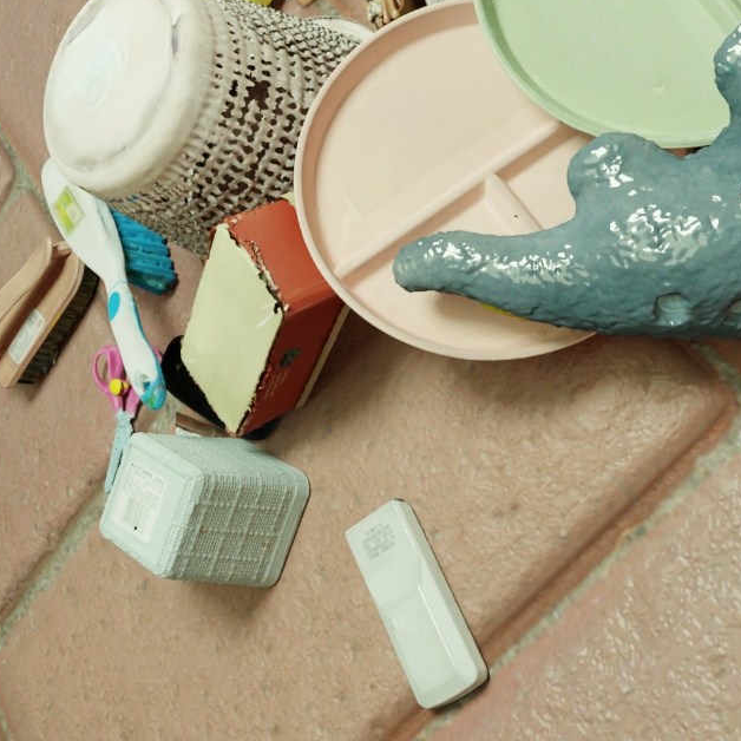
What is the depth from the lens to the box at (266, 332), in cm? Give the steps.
Opposite edges: (294, 207), (211, 413)
True span across the view ≈ 14.9 cm
Span in pixels = √((294 − 211)² + (413 − 207)²) = 222 px
Focal length ≈ 1080 px
Distance = focal length × true span ÷ span in pixels = 1080 × 14.9 ÷ 222 = 72.5 cm
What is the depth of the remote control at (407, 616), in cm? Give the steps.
Opposite edges: (373, 510), (459, 699)
True span across the view ≈ 13.2 cm
Span in pixels = √((459 − 373)² + (699 − 510)²) = 208 px
Distance = focal length × true span ÷ span in pixels = 1080 × 13.2 ÷ 208 = 68.5 cm
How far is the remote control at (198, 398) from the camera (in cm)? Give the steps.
Opposite edges: (163, 351), (264, 439)
True span across the view ≈ 10.4 cm
Span in pixels = √((264 − 163)² + (439 − 351)²) = 134 px
Distance = focal length × true span ÷ span in pixels = 1080 × 10.4 ÷ 134 = 83.8 cm
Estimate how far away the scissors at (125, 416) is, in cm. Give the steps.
Opposite edges: (99, 349), (112, 484)
True span across the view ≈ 11.3 cm
Span in pixels = √((112 − 99)² + (484 − 349)²) = 136 px
Distance = focal length × true span ÷ span in pixels = 1080 × 11.3 ÷ 136 = 89.7 cm
